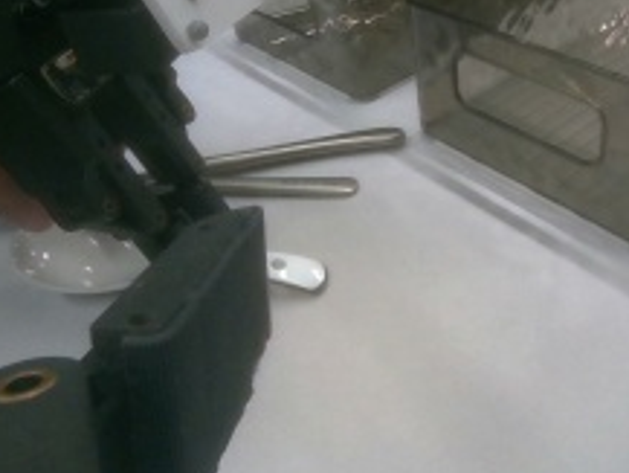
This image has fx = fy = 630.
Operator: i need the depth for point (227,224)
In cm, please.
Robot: Approximately 9.6 cm
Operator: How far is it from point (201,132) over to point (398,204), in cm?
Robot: Approximately 14.0 cm
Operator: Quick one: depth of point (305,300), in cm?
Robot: Approximately 26.7 cm
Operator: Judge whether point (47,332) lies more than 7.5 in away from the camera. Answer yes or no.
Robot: Yes
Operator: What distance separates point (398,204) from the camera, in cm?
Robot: Approximately 30.1 cm
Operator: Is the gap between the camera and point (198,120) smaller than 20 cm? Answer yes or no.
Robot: No
